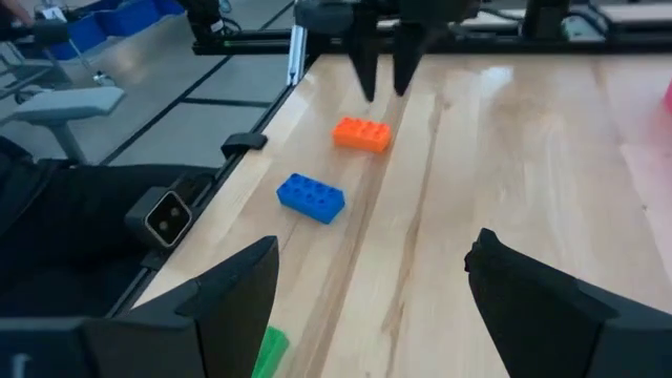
The blue brick near 309,195 is positioned to the gripper's left.
Straight-line range from the fingertips to the green block near 276,342: 0.166 m.
